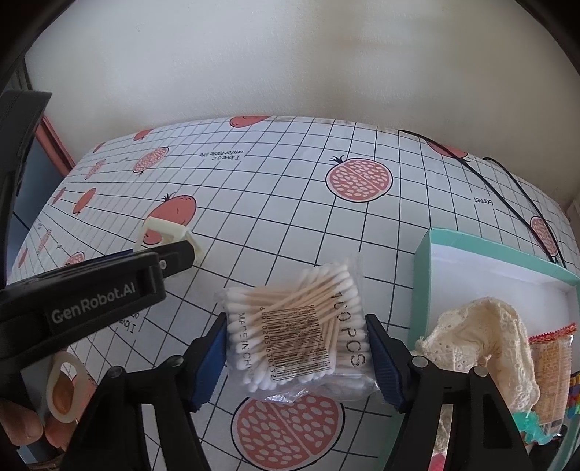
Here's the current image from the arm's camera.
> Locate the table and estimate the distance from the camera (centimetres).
291,218, 18.6 centimetres
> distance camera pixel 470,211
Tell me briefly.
Looks like 16.9 centimetres.
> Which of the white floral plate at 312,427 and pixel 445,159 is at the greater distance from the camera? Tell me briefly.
I can't answer that: there isn't a white floral plate in the photo.
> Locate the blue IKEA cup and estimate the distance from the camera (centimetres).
I don't see any blue IKEA cup in this image.
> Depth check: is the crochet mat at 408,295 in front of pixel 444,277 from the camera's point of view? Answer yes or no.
I can't spot any crochet mat.
